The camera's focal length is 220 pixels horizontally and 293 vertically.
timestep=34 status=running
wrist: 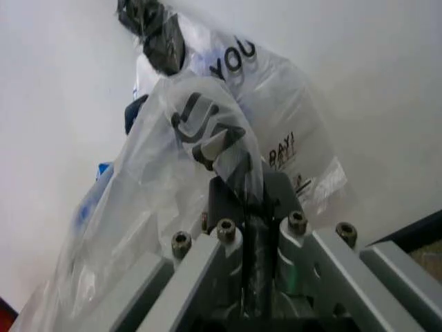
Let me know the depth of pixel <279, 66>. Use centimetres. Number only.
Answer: 36.4
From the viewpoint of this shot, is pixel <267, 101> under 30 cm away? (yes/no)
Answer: No
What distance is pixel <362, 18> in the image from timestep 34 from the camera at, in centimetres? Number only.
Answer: 33.8
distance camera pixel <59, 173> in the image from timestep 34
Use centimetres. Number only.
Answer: 49.1
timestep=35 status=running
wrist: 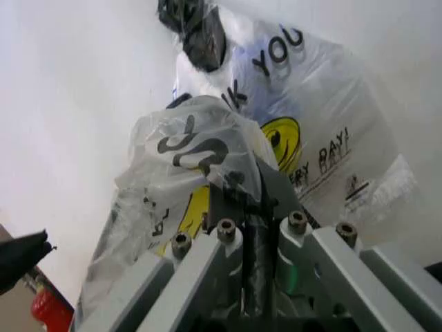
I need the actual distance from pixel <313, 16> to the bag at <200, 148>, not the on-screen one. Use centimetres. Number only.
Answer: 29.8
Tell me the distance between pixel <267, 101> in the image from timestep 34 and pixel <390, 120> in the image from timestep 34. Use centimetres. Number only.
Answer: 21.9
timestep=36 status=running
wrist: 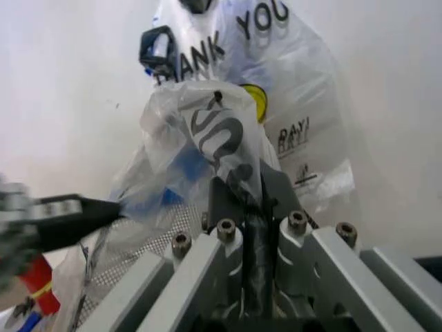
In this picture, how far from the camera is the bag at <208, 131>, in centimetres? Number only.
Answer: 11.2
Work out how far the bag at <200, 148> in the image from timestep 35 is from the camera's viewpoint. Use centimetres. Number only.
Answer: 11.1
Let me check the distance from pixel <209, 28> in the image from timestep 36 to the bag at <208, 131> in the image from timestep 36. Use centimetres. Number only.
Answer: 27.3
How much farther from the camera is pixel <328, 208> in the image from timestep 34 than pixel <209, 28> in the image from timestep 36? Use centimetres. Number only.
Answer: 10.0
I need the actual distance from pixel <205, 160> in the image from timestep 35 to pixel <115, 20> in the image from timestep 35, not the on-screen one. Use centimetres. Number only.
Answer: 38.0
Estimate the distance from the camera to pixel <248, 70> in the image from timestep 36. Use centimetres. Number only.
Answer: 34.2
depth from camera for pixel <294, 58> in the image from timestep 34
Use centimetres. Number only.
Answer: 36.6
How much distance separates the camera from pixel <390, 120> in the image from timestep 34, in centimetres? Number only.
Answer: 38.4
